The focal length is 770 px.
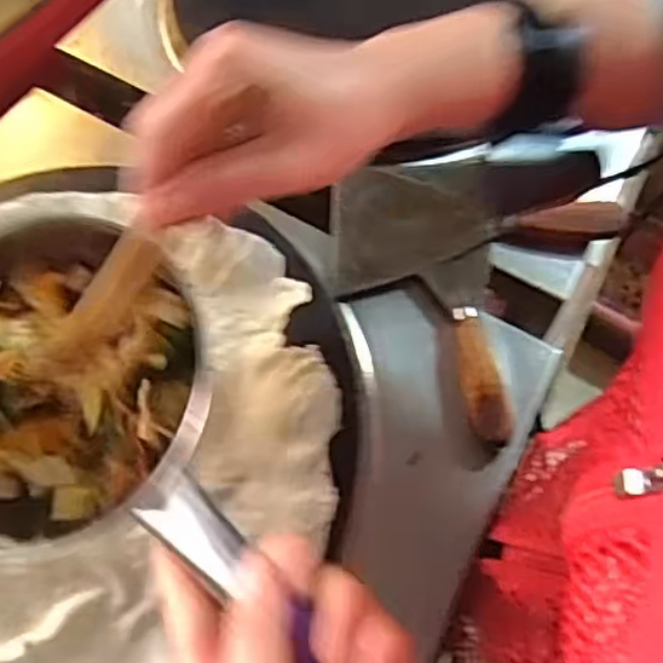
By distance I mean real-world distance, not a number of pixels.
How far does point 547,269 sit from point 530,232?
0.031 meters

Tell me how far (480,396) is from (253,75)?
0.319 m

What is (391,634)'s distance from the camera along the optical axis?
0.303 m

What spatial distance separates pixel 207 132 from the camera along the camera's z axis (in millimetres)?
283

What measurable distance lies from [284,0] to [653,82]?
457 millimetres

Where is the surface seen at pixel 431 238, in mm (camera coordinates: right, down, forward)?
(75, -73, 577)

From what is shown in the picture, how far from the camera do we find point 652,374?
278 millimetres

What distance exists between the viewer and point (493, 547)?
0.488 m

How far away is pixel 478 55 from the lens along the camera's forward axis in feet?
1.057

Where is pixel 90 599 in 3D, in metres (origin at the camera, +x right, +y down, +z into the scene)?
(-0.135, 0.141, 0.472)

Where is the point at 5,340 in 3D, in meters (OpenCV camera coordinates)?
(-0.177, 0.002, 0.427)

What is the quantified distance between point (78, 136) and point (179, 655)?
45.1 cm

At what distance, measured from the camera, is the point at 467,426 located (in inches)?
21.26

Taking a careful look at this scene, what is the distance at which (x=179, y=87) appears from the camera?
283 mm

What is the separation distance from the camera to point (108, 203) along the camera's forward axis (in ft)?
1.831

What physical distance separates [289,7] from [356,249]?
29.1cm

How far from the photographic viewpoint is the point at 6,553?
36.7 cm

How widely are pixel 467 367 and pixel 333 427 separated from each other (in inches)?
4.27
